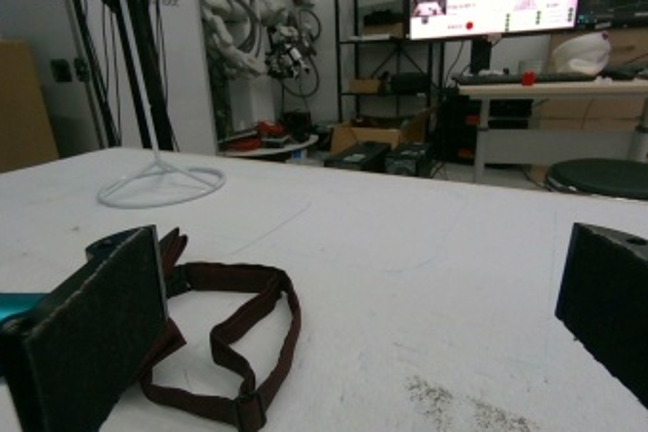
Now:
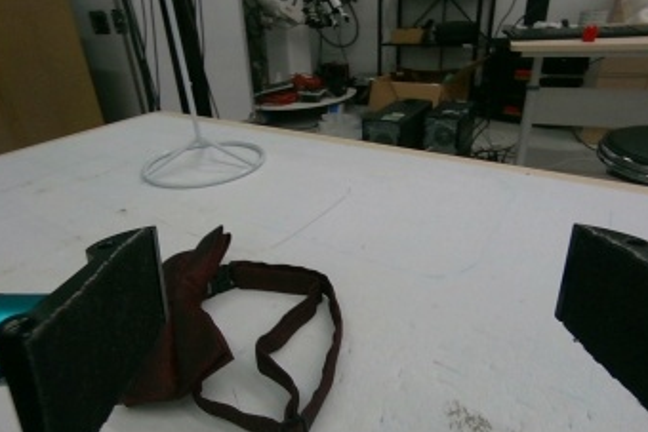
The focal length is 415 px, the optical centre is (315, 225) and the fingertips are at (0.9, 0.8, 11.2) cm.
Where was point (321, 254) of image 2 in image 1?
[280, 257]
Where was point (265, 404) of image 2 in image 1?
[219, 390]
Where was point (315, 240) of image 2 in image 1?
[274, 246]
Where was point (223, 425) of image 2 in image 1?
[174, 414]
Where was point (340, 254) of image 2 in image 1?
[299, 256]
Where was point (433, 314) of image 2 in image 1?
[392, 304]
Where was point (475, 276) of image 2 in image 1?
[432, 270]
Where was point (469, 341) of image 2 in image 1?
[428, 324]
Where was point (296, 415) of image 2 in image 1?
[251, 391]
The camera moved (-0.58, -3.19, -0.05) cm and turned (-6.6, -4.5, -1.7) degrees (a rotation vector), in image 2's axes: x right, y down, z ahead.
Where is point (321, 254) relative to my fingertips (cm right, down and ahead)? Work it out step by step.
Match in image 1: (280, 257)
Lens distortion: small
Corrected for the turn = (280, 257) rotated by (6.6, 4.5, 1.7) degrees = (313, 209)
Shift in y = 209 - 254 = -45 px
Pixels from centre = 209 - 225 = -16 px
Depth = (focal length * move down - pixels from centre * move ahead) / shift = (415 * (-3.19) - (-16) * (-0.05)) / (-45) = (-1323.85 - 0.8) / (-45) = -1324.65 / (-45) = 29.4 cm
Right of the camera = (x - centre x) * depth / focal length = (321 - 315) * 29.4 / 415 = 0.4 cm
Down from the camera = (y - centre y) * depth / focal length = (254 - 225) * 29.4 / 415 = 2.1 cm
Offset = (right, down, depth) - fingertips = (0.4, 2.1, 29.4) - (0.9, 0.8, 11.2) = (-0.5, 1.3, 18.2) cm
Is that point where the fingertips would close? no
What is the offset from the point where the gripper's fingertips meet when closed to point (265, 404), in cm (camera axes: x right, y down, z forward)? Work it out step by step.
Match in image 1: (219, 390)
Lens distortion: small
Corrected for the turn = (219, 390) rotated by (6.6, 4.5, 1.7) degrees = (252, 333)
Shift in y = 333 - 404 = -71 px
Pixels from centre = 333 - 225 = 108 px
Depth = (focal length * move down - pixels from centre * move ahead) / shift = (415 * (-3.19) - 108 * (-0.05)) / (-71) = (-1323.85 - (-5.4)) / (-71) = -1318.45 / (-71) = 18.6 cm
Right of the camera = (x - centre x) * depth / focal length = (265 - 315) * 18.6 / 415 = -2.2 cm
Down from the camera = (y - centre y) * depth / focal length = (404 - 225) * 18.6 / 415 = 8.0 cm
Offset = (right, down, depth) - fingertips = (-2.2, 8.0, 18.6) - (0.9, 0.8, 11.2) = (-3.1, 7.2, 7.4) cm
Is that point where the fingertips would close? no
